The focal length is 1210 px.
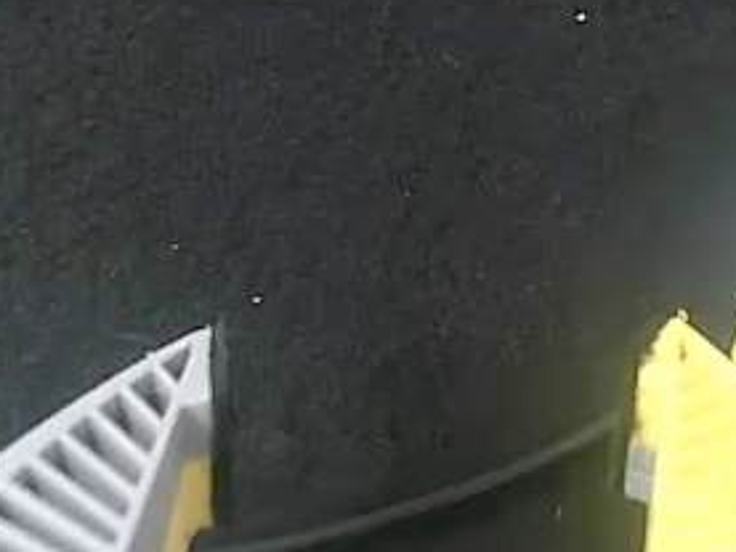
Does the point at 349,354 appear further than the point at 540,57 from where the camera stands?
No

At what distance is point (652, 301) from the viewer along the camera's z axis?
0.199 meters

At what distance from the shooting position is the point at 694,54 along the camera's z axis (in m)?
0.221

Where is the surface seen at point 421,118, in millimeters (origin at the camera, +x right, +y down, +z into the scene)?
(10, -28, 215)

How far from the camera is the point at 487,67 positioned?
0.220 m

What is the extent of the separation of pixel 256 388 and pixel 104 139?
5.6 cm

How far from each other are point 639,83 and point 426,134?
0.040 m

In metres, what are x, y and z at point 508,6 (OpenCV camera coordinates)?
(0.027, -0.051, 0.227)

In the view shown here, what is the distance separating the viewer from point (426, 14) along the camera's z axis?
0.742 feet

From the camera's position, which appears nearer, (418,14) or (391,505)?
(391,505)

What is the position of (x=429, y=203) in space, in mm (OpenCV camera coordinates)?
(11, -13, 208)

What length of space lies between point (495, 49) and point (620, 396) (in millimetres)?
70

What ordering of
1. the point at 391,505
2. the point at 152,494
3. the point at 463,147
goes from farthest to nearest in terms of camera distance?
the point at 463,147 > the point at 391,505 > the point at 152,494

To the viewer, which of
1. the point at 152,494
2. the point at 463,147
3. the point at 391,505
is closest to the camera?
the point at 152,494

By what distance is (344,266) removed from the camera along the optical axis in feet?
0.664

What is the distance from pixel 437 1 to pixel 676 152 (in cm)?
5.4

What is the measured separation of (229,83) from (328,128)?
0.021 m

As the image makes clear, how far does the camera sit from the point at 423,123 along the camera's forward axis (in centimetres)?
21.5

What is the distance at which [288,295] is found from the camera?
200mm

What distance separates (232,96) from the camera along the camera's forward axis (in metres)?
0.218

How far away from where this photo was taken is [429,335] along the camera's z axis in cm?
19.6

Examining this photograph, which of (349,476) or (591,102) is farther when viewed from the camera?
(591,102)
